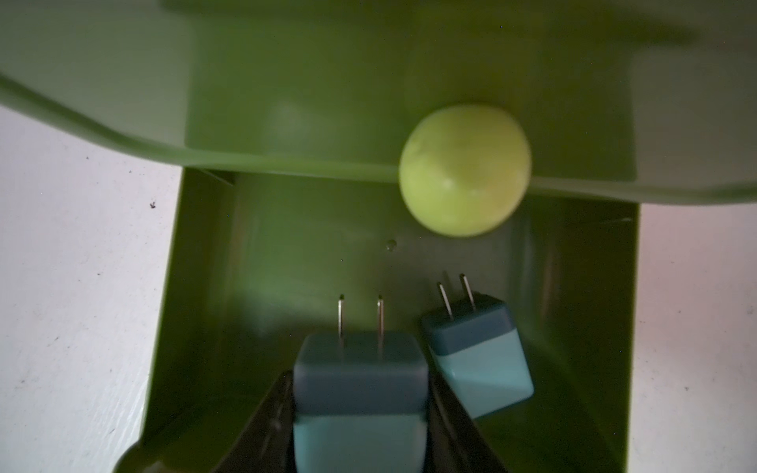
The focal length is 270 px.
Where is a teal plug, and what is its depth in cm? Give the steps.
Pixel: (469, 329)
Opposite edges: (434, 360), (515, 327)
Size in pixels = sqrt((515 - 434)^2 + (360 - 327)^2) = 87 px
True size ≈ 4.1 cm
Distance from the camera = focal length * true size / size in pixels = 270 * 4.1 / 87 = 12.7 cm
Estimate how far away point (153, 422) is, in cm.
10.9
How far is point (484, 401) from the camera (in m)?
0.125
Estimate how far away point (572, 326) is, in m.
0.135
